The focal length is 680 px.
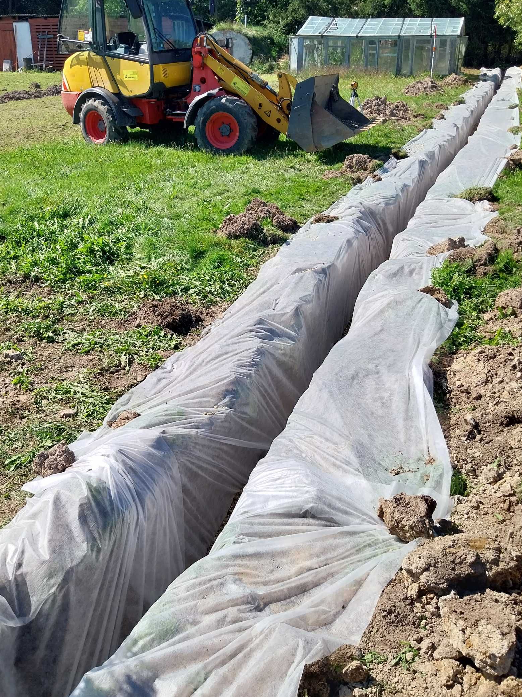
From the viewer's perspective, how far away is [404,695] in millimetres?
2442

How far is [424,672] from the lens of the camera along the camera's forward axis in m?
2.50

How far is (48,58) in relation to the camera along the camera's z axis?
2870cm

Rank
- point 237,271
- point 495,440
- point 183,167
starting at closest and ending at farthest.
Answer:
point 495,440 < point 237,271 < point 183,167

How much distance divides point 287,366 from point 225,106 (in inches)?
285

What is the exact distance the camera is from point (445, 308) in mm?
5173

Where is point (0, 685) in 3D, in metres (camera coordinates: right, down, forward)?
(-1.02, 1.32, 2.73)

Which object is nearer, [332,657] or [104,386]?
[332,657]

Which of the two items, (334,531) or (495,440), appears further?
(495,440)

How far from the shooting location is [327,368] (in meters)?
4.35

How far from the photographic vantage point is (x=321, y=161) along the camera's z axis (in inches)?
433

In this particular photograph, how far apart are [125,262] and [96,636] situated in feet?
15.2

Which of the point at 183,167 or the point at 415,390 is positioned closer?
the point at 415,390

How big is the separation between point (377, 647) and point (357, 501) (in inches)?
30.3

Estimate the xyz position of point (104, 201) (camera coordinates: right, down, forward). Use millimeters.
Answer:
(-2028, -1898, 8718)

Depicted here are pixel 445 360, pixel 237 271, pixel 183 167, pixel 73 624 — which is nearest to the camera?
pixel 73 624

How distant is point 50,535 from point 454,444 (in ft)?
7.30

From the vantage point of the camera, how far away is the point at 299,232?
7.04 metres

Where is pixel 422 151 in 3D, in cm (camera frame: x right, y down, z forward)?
(252, -306, 1051)

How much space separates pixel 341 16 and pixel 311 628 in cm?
3690

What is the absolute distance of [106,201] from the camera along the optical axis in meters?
8.72

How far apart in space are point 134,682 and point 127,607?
0.88 m

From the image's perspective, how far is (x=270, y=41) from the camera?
3185cm
